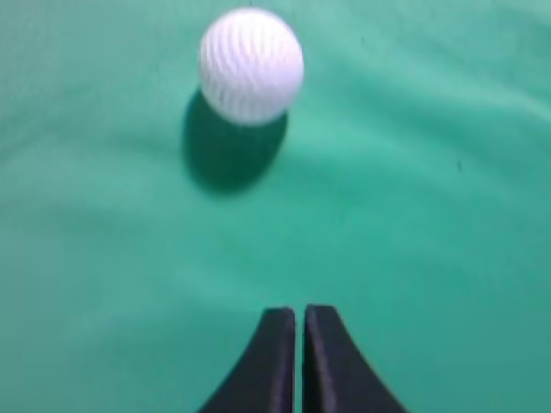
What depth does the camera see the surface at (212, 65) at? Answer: I'd say 21 centimeters.
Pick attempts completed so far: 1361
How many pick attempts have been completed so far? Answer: So far, 1361 pick attempts have been completed.
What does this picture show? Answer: A white ball rests on a green, slightly rippled surface, with the dark tips of a gripper at the bottom of the view.
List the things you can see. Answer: White ball, green surface, dark gripper fingers
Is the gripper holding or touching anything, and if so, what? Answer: The gripper does not appear to be holding anything.
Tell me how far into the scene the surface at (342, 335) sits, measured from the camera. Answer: The surface at (342, 335) sits about 10 centimeters away.
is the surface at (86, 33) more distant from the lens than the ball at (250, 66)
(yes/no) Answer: yes
